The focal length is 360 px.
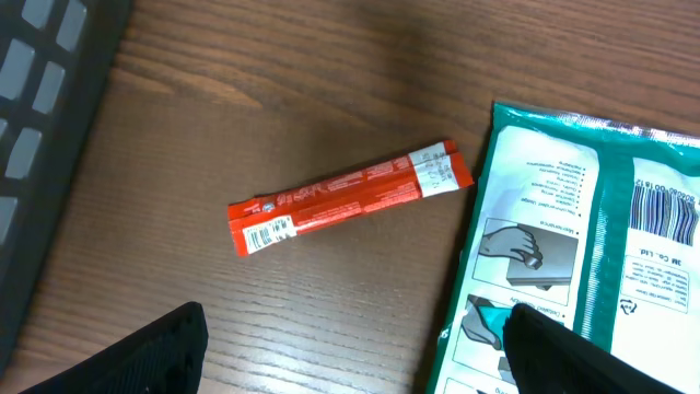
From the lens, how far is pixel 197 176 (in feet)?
0.772

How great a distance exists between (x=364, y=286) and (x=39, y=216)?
198 millimetres

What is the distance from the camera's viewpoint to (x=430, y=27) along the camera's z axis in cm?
25.0

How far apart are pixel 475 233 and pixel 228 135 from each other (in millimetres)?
172

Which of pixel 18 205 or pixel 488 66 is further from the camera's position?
pixel 488 66

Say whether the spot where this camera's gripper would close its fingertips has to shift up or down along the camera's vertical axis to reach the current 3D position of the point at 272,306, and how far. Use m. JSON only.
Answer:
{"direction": "down", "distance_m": 0.037}

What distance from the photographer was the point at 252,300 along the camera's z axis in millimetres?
229

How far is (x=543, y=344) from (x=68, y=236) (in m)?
0.274

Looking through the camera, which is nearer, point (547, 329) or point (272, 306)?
point (547, 329)

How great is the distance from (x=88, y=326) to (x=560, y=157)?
0.314 m

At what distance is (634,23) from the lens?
25.4 centimetres

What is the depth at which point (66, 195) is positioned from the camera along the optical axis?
23.0cm

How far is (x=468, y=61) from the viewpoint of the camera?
0.248 meters

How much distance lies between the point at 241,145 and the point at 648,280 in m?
0.253

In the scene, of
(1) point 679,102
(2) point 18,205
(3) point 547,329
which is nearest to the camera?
(3) point 547,329

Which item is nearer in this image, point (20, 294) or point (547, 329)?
point (547, 329)

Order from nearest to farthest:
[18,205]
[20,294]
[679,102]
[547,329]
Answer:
[547,329] → [18,205] → [20,294] → [679,102]

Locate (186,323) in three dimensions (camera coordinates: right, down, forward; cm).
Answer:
(-4.2, 3.2, 8.9)

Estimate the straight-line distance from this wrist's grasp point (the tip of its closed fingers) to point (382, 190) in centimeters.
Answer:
13.9

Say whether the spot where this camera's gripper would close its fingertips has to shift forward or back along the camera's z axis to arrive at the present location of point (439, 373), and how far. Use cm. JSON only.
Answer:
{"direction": "forward", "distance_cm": 10.8}

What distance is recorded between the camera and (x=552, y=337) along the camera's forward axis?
0.074 metres

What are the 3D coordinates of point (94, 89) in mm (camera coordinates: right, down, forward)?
(-167, -70, 227)

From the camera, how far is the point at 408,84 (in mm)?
245

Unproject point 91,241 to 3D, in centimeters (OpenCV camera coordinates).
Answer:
(-17.0, 2.8, 23.0)

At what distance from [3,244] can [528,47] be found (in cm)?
33.8

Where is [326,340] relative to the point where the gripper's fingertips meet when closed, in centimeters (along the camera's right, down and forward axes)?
(-1.6, 5.8, 13.2)

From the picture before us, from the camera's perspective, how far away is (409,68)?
0.246 metres
